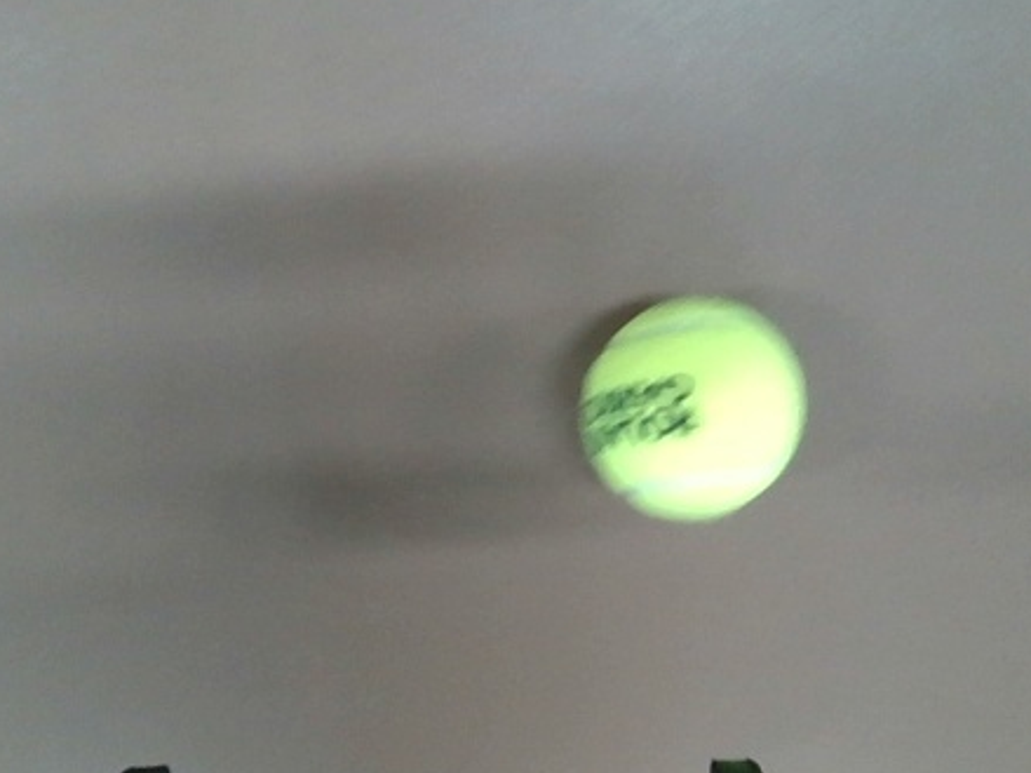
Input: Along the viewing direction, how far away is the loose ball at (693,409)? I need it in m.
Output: Close to 0.260 metres.
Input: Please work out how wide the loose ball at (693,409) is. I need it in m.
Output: I'd say 0.066 metres.
